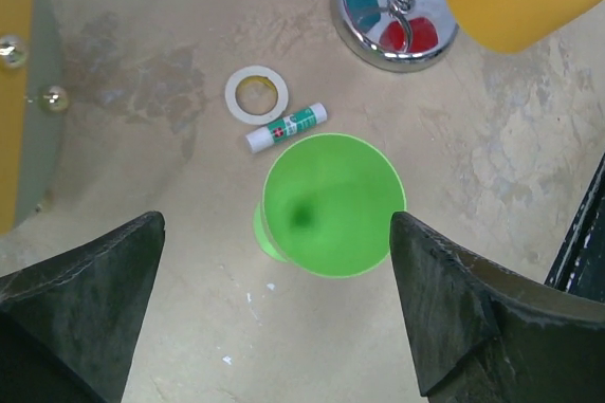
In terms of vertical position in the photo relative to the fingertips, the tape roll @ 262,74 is further up.
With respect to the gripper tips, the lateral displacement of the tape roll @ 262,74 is 1 in left.
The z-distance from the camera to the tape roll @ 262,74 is 16 in.
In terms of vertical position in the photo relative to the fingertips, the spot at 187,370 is further down.
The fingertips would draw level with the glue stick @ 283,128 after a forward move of 8 in.
